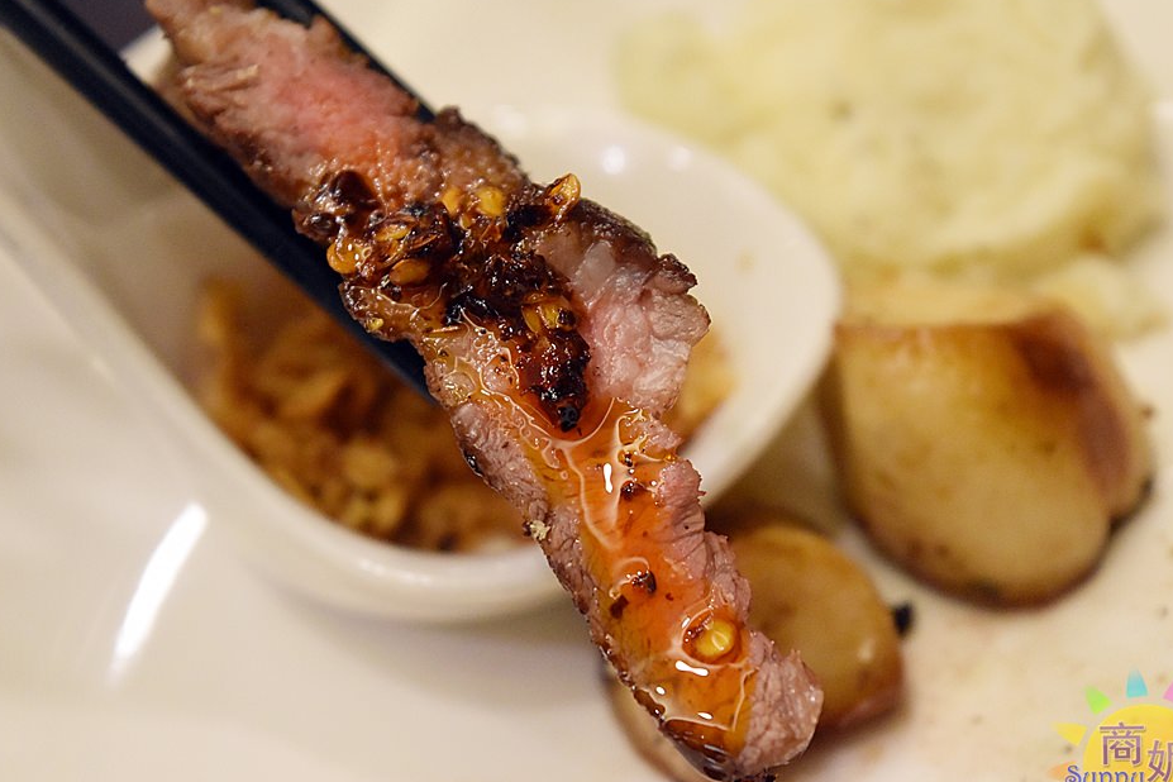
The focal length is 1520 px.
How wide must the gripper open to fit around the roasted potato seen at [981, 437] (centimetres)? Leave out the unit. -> 3.6
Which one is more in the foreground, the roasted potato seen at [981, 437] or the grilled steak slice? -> grilled steak slice
